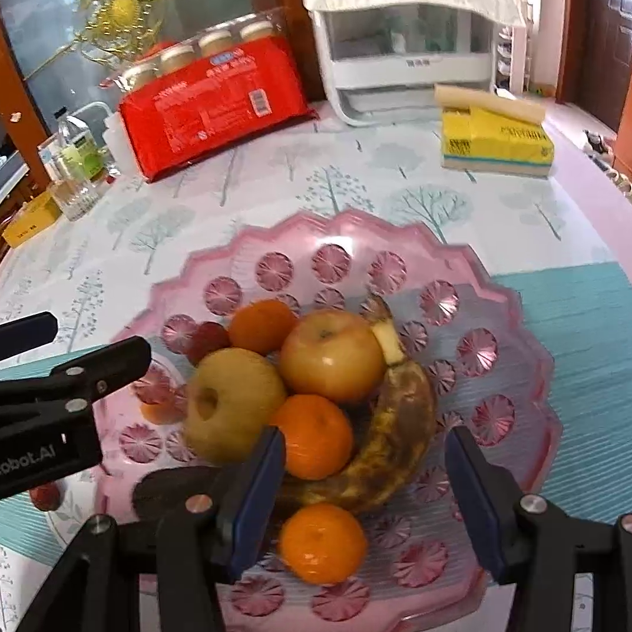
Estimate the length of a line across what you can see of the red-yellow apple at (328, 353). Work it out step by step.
True size ≈ 6.0 cm
Opposite edges: (284, 343), (385, 367)
Apparent size = √((385 - 284)² + (367 - 343)²) = 104 px
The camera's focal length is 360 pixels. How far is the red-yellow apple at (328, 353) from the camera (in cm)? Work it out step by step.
Depth = focal length × true size / apparent size = 360 × 6.0 / 104 = 20.8 cm
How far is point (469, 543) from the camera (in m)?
0.141
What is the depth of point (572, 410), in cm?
22.0
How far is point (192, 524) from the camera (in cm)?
6.9
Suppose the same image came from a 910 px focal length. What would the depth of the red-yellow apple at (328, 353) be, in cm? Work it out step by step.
Depth = focal length × true size / apparent size = 910 × 6.0 / 104 = 52.5 cm
